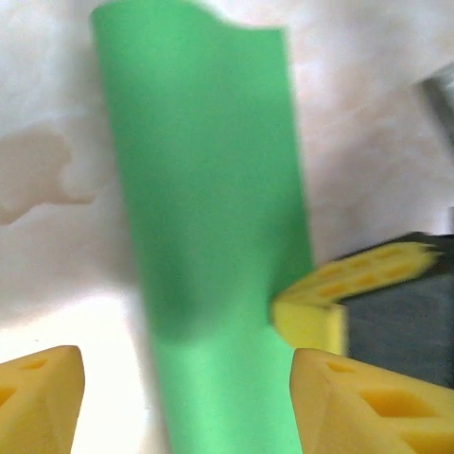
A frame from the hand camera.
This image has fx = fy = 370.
Query: Tell me how much farther the gripper must advance to line up with the green sheet @ (197,85). (Unit: centimeters) Format: JSON
Result: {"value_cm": 7.6}
Query: Distance and direction, both horizontal and vertical, from the gripper's aim to the green sheet @ (197,85)? (Unit: centimeters) Format: JSON Count right and down as positive.
Result: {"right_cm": 0.3, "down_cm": -6.0}
